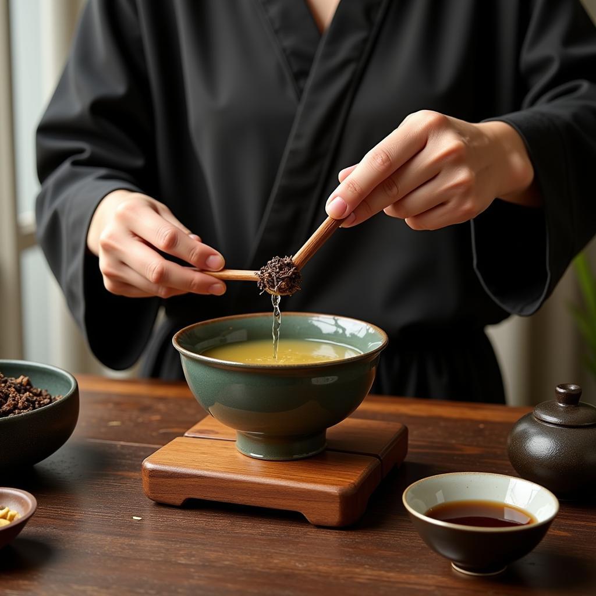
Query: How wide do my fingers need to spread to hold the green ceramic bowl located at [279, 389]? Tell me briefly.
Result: The real width of the green ceramic bowl located at [279, 389] is roughly 10.8 centimetres.
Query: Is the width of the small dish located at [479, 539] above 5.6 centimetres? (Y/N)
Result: Y
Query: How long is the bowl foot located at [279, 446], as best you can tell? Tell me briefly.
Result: End to end, the bowl foot located at [279, 446] spans about 5.3 centimetres.
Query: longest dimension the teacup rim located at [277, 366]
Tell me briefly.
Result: Lengthwise, the teacup rim located at [277, 366] comes in at around 12.3 centimetres.
